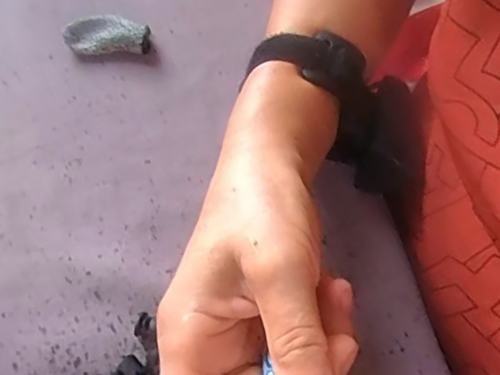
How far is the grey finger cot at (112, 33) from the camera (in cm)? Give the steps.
Edge pixels: (63, 37), (151, 32)
Actual span: about 5.9 cm
Span in the image = sqrt((151 - 63)^2 + (37 - 32)^2) = 88 px
Focal length: about 560 px
Depth = focal length * actual span / span in the image = 560 * 5.9 / 88 = 37.5 cm
